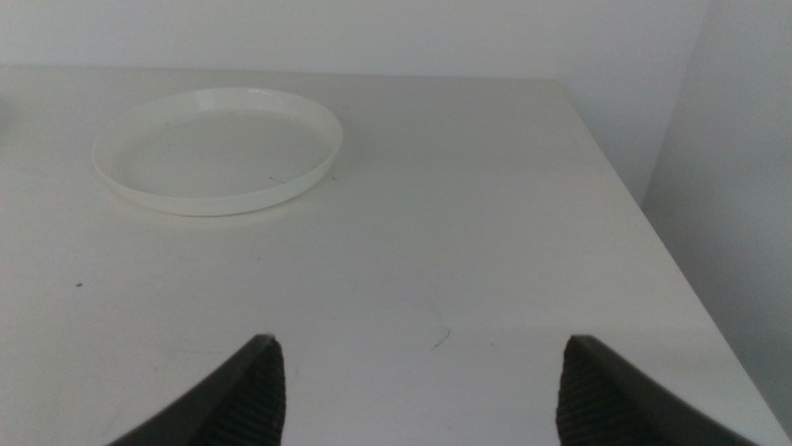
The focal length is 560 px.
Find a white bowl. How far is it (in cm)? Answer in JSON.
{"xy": [218, 148], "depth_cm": 46.9}
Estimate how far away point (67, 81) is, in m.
0.571
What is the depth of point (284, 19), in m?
0.578
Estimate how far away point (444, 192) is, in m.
0.427
